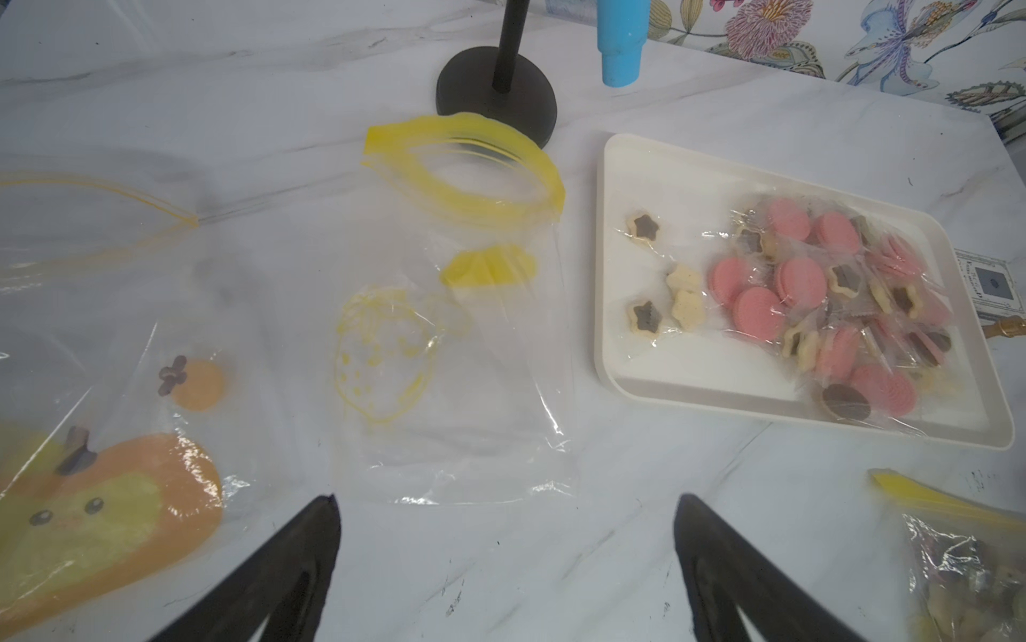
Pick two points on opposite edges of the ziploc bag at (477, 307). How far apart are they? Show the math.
True span ≈ 16.4 cm
Edge pixels: (340, 313), (564, 304)
Apparent span = √((564 − 340)² + (313 − 304)²) = 224 px
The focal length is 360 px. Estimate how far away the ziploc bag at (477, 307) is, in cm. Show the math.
Distance = focal length × true span ÷ apparent span = 360 × 16.4 ÷ 224 = 26.4 cm
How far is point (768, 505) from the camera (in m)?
0.272
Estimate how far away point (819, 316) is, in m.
0.291
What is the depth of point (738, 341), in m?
0.298
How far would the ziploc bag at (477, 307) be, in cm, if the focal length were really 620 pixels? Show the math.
Distance = focal length × true span ÷ apparent span = 620 × 16.4 ÷ 224 = 45.4 cm
